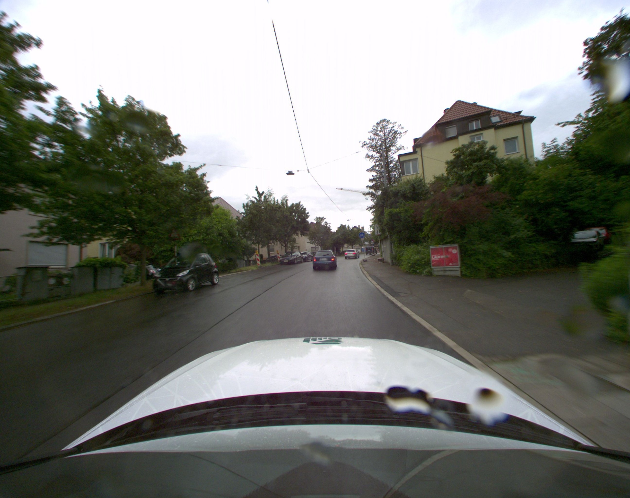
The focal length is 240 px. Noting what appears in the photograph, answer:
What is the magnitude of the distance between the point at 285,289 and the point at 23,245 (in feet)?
51.2

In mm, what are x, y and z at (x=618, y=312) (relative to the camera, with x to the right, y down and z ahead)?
(4516, 966, 3562)

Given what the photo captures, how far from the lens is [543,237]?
42.8 ft

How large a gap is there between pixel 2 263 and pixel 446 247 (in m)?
21.8

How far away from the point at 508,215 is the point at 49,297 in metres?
20.2

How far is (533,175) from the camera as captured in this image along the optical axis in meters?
12.2

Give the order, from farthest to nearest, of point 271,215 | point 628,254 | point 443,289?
1. point 271,215
2. point 443,289
3. point 628,254

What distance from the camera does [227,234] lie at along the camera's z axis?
22773mm

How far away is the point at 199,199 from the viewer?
11.5 m

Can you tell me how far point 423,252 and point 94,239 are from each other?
13.9 m

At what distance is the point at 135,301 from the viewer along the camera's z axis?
7.79 metres

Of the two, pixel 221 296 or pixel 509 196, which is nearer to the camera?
pixel 221 296

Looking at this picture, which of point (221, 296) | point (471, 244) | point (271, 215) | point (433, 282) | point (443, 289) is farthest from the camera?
point (271, 215)

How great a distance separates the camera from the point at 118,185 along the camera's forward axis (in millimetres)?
8430

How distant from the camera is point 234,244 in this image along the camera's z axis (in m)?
24.5

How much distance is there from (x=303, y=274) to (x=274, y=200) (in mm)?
20682

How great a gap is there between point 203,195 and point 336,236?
47424mm

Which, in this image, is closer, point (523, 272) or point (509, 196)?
point (523, 272)

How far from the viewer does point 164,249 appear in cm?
2002

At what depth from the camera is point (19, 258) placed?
41.8 ft

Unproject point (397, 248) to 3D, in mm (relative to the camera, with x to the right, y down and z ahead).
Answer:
(4619, 31, 13909)

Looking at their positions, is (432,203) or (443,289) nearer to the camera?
(443,289)

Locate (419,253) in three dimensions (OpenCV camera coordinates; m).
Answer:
(4.91, 0.30, 11.59)
